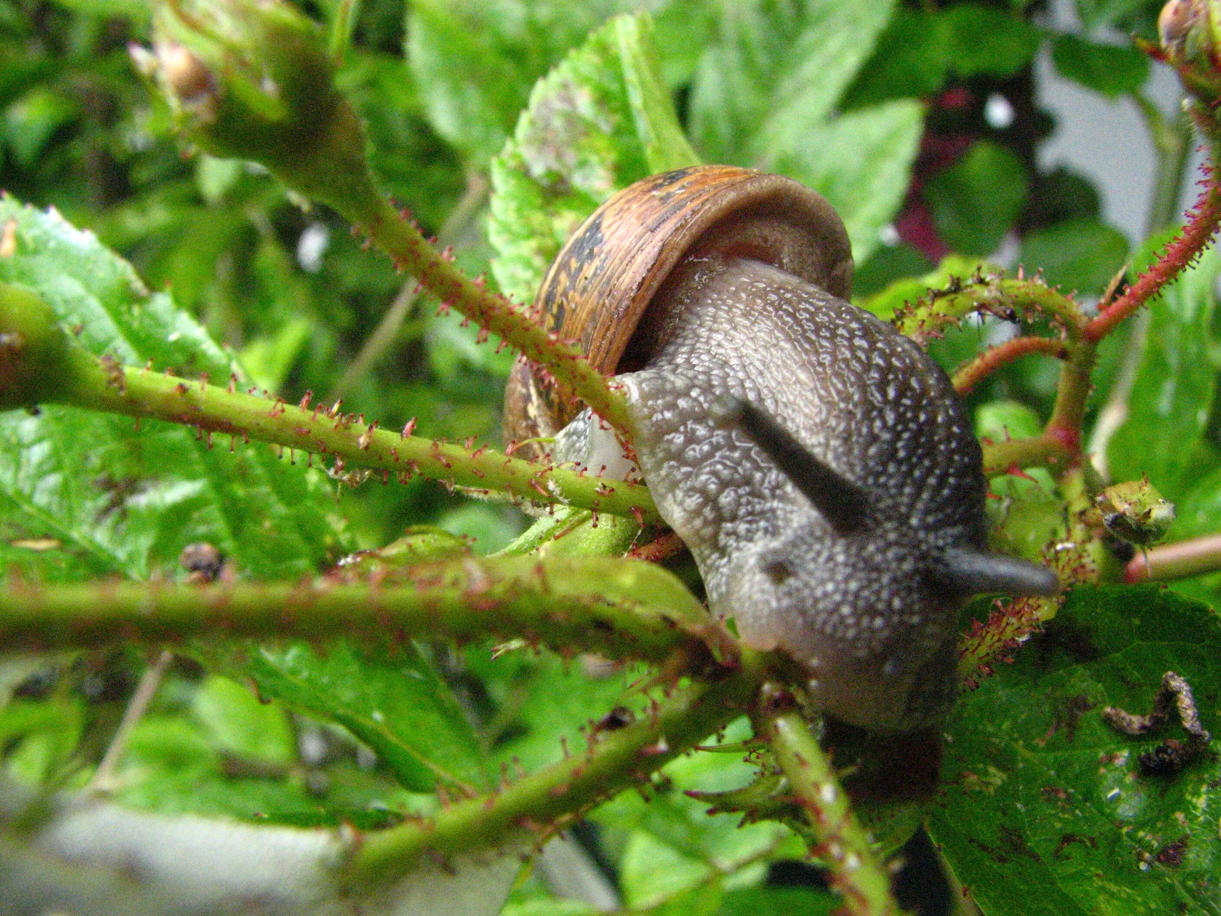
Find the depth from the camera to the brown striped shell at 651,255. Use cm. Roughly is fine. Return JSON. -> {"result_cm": 10}
